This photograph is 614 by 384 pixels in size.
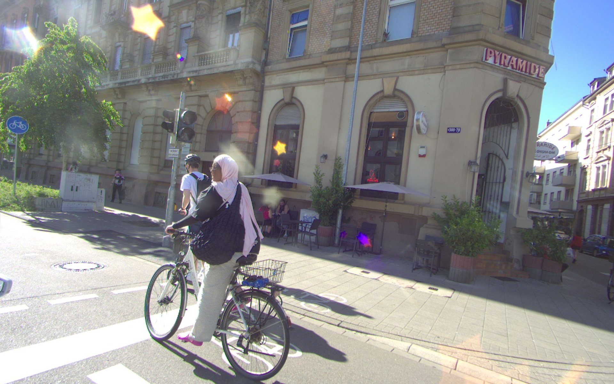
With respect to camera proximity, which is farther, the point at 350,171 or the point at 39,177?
the point at 39,177

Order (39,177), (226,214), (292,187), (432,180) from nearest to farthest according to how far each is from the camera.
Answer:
(226,214), (432,180), (292,187), (39,177)

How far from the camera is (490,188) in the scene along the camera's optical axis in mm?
10333

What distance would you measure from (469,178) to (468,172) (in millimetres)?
194

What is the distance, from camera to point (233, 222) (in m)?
2.56

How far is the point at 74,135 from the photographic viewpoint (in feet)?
39.8

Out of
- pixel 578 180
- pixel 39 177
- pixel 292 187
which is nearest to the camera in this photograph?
pixel 292 187

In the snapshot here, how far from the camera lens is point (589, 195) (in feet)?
104

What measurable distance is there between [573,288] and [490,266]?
2.17m

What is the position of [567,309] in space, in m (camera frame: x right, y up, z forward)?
(5.14, -2.08, 6.28)

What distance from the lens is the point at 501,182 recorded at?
32.8 feet

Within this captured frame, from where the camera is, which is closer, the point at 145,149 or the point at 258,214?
the point at 258,214

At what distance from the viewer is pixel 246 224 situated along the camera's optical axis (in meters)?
2.68

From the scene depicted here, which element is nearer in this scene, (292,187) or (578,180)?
(292,187)

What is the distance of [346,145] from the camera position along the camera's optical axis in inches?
408

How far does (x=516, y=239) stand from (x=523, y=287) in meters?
2.08

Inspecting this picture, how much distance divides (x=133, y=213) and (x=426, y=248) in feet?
38.5

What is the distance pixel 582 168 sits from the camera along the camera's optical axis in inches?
1331

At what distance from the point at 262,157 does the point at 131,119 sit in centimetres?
1047

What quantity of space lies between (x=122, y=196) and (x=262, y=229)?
16.4 meters

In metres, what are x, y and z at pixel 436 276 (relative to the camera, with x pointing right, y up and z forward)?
(3.06, -1.76, 7.54)

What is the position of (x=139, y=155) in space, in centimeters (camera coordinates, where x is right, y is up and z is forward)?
(-940, 241, 1759)

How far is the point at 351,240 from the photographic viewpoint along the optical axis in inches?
359
